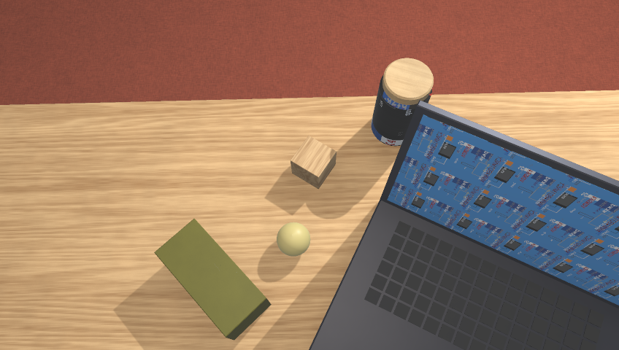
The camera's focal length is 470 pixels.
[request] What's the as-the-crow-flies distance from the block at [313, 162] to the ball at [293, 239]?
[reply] approx. 10.5 cm
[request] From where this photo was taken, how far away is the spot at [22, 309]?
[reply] approx. 58.5 cm
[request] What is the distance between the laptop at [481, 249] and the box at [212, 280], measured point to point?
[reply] approx. 33.4 cm
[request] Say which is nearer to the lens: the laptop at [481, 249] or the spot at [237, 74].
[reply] the laptop at [481, 249]
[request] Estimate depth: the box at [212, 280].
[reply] approx. 53.6 cm
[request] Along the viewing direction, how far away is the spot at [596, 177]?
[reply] approx. 41.2 cm
